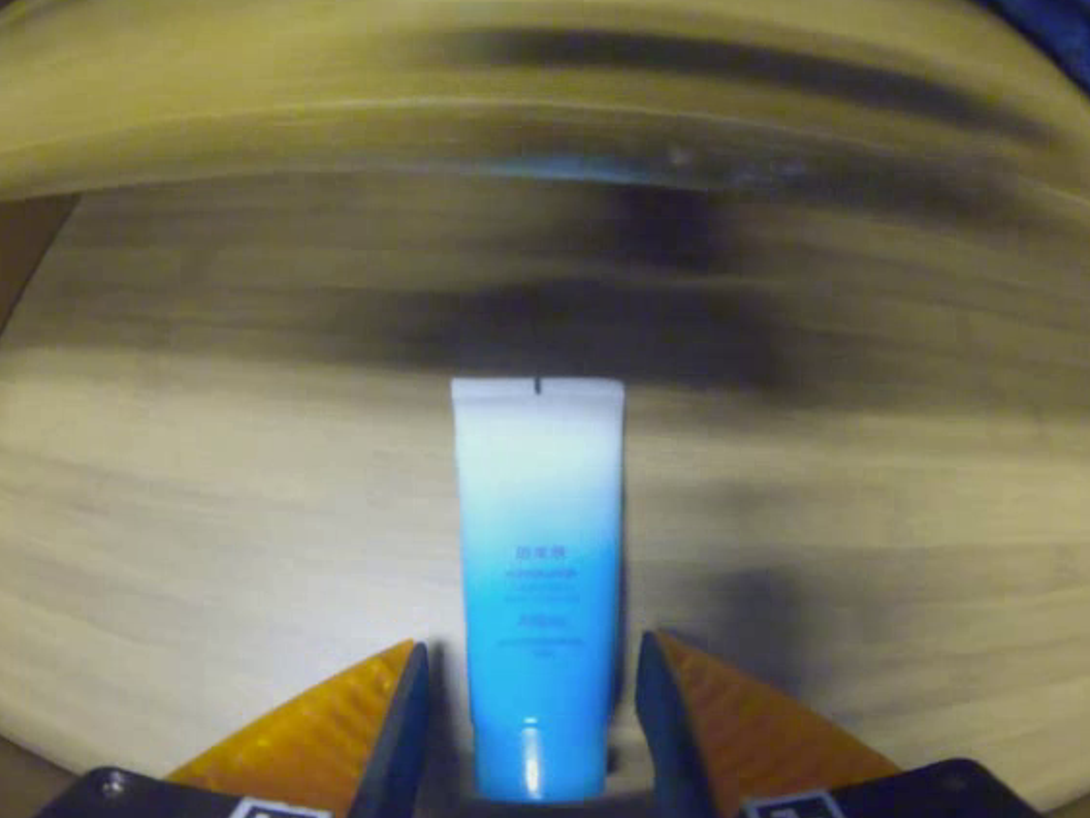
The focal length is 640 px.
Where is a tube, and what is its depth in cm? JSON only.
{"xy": [538, 563], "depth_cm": 14.4}
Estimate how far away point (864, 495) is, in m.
0.161
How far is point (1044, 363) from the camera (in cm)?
17.6
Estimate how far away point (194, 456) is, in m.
0.168
